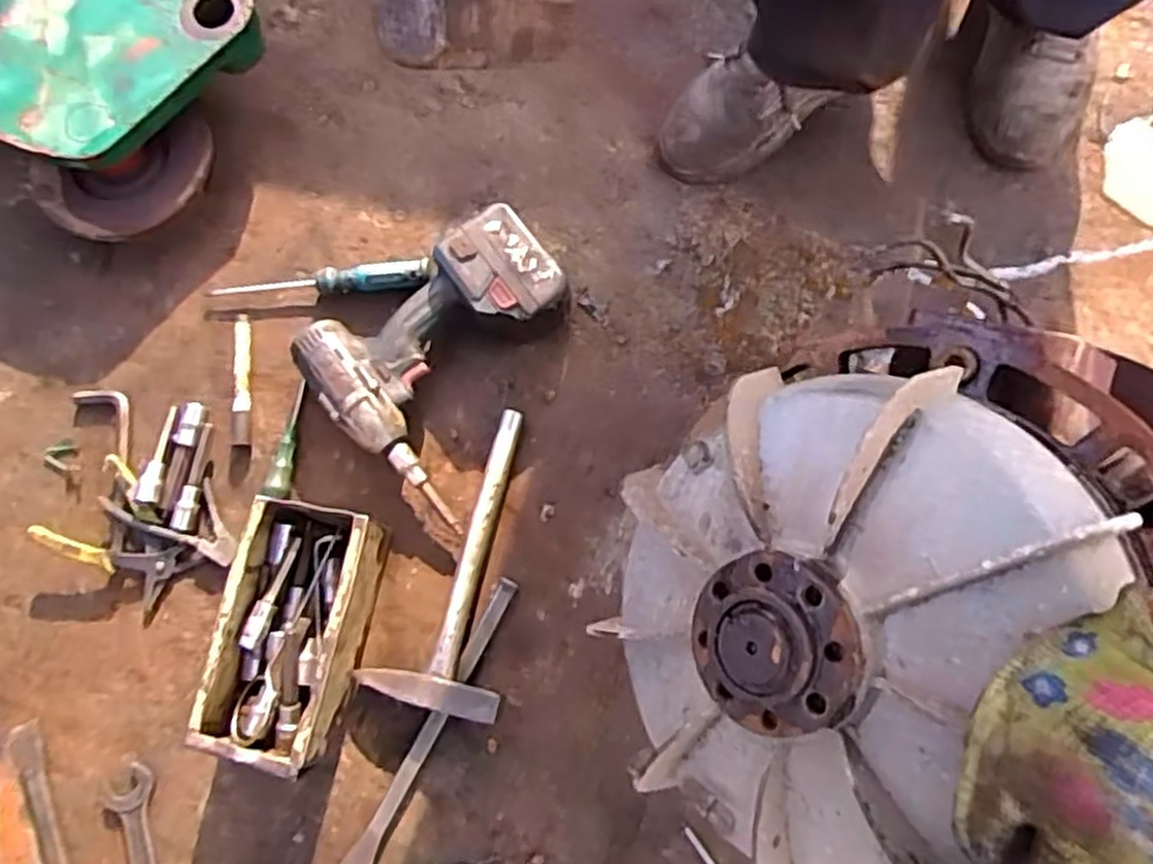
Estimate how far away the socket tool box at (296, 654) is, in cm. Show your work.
Edge pixels: (325, 506), (249, 767)
Physical span parallel to the image plane ≈ 23.5 cm
Apparent span = √((325 − 249)² + (767 − 506)²) = 272 px
Focal length ≈ 810 px
Distance from the camera = focal length × physical span ÷ apparent span = 810 × 23.5 ÷ 272 = 70.0 cm
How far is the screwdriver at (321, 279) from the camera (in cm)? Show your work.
Edge pixels: (208, 296), (431, 272)
Physical span parallel to the image plane ≈ 22.2 cm
Apparent span = √((431 − 208)² + (296 − 272)²) = 224 px
Distance from the camera = focal length × physical span ÷ apparent span = 810 × 22.2 ÷ 224 = 80.3 cm
